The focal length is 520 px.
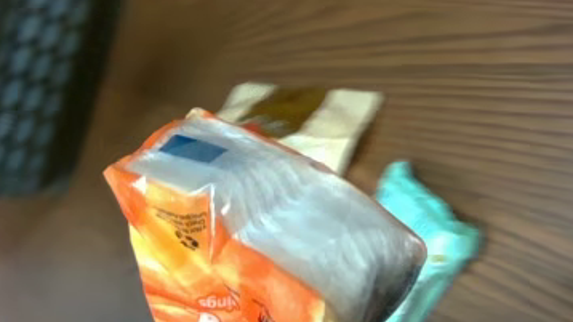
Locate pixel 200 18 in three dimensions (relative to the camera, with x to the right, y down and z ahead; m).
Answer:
(-0.087, -0.147, 0.554)

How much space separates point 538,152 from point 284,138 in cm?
17.6

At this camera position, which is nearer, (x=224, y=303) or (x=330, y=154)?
(x=224, y=303)

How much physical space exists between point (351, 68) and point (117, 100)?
33.4 cm

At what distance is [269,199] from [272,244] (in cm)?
1.1

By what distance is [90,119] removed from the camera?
0.664 meters

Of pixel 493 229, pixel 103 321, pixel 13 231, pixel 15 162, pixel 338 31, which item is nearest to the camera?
pixel 493 229

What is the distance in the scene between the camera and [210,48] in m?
0.533

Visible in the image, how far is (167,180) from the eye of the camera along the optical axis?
0.102 metres

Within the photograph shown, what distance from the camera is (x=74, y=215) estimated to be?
2.116 ft

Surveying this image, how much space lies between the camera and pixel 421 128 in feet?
1.171

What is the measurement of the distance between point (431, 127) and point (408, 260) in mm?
272

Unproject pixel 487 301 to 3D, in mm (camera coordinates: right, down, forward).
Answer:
(122, 85, 302)

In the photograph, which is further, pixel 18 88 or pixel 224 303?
pixel 18 88

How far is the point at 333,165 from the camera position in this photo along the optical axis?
0.378m

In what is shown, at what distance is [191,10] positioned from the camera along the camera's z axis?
567 millimetres

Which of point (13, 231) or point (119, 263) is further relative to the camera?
point (13, 231)

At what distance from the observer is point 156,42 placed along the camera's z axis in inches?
23.63

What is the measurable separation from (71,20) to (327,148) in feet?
1.294

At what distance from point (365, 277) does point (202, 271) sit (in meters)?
0.034

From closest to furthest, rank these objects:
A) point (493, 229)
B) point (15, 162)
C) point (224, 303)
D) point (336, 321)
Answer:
point (336, 321) → point (224, 303) → point (493, 229) → point (15, 162)

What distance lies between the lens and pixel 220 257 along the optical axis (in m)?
0.096

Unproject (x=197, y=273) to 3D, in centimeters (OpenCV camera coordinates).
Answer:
(-1.8, 2.3, 10.5)
